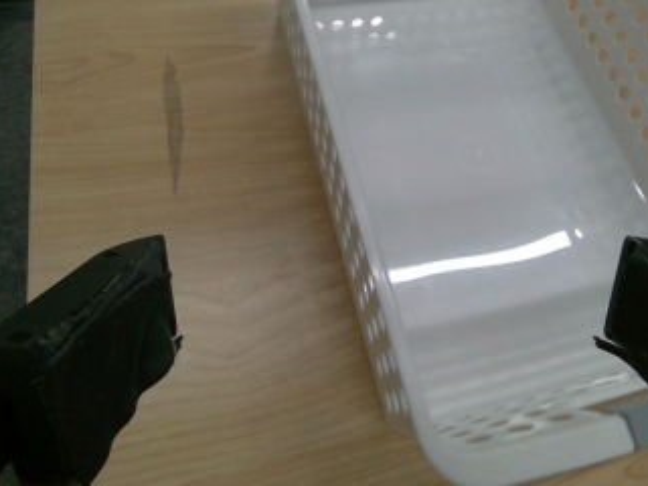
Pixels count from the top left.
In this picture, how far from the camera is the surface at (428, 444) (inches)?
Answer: Approx. 4.9 inches.
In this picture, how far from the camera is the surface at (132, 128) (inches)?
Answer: Approx. 9.7 inches.
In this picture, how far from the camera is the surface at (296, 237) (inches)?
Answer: Approx. 9.1 inches.
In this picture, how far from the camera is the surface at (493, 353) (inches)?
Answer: Approx. 8.5 inches.
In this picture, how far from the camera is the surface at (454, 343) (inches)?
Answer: Approx. 8.5 inches.
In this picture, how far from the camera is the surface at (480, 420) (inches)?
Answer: Approx. 7.3 inches.
